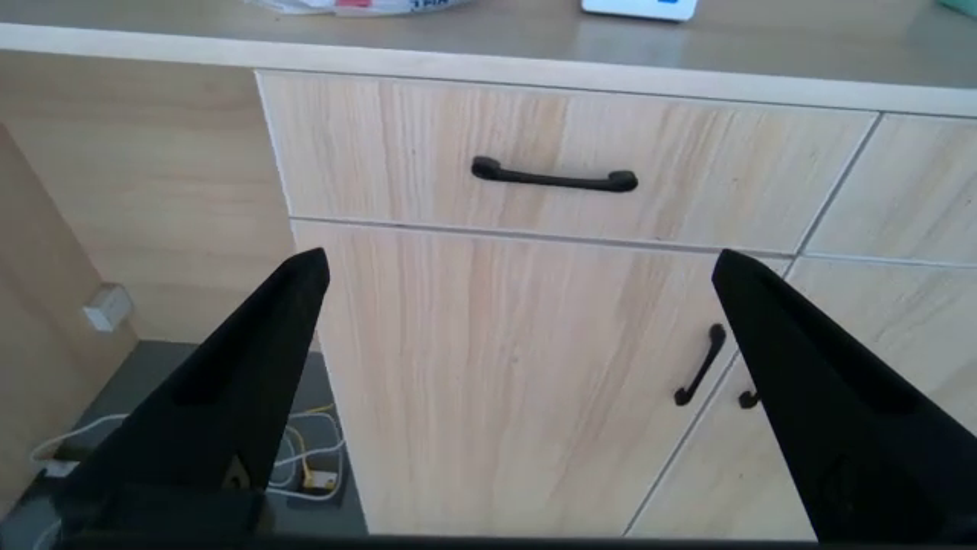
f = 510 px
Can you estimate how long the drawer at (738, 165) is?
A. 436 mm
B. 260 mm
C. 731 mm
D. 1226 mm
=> A.
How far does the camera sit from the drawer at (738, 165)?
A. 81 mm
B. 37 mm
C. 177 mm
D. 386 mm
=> D.
